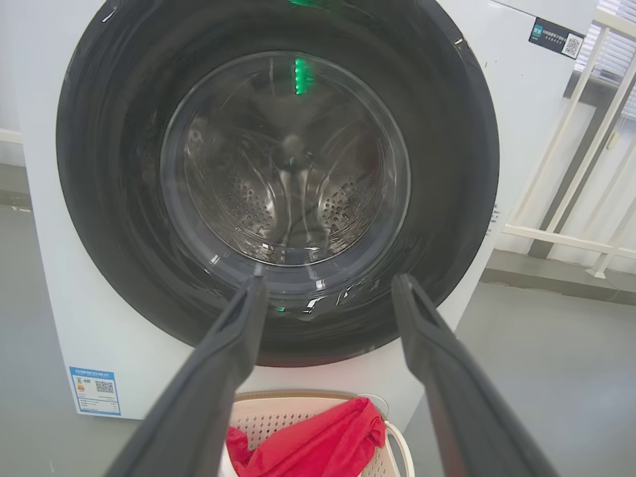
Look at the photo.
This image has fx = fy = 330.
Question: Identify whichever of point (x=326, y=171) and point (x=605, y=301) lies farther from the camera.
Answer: Point (x=605, y=301) is more distant.

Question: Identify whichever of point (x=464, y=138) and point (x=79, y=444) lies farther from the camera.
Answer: Point (x=79, y=444) is more distant.

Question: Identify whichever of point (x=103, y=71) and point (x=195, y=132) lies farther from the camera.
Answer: Point (x=195, y=132) is more distant.

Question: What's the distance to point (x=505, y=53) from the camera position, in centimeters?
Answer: I'd say 33.6 centimeters.

